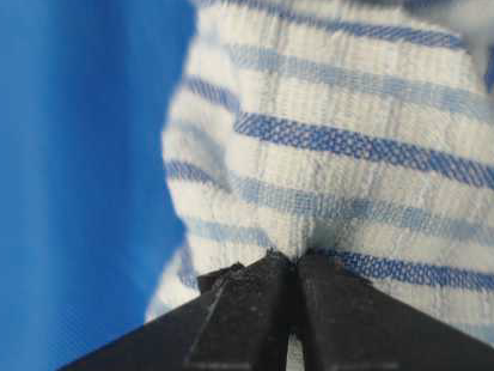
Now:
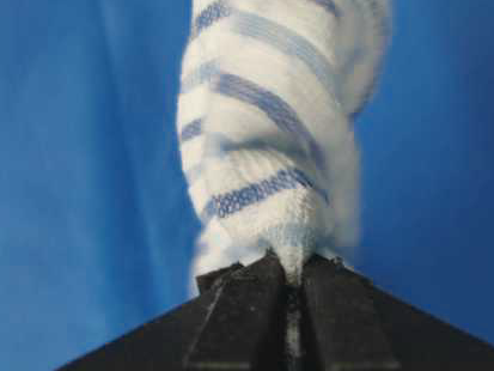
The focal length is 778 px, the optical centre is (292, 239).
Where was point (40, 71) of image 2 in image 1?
out of view
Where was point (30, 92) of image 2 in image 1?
out of view
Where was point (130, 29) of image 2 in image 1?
out of view
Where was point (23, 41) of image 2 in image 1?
out of view
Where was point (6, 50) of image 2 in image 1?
out of view
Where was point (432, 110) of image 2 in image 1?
out of view
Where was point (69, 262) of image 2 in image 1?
out of view
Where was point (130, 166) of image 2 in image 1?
out of view
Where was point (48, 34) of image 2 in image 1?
out of view
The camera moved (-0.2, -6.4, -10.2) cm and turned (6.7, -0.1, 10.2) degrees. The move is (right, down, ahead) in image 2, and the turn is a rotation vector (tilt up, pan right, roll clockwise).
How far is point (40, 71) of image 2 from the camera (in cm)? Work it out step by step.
Same point in image 1: out of view, so can't triangulate
Depth by eye ≈ 37.6 cm
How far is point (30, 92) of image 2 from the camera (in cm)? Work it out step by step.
Same point in image 1: out of view, so can't triangulate
Depth by eye ≈ 37.5 cm
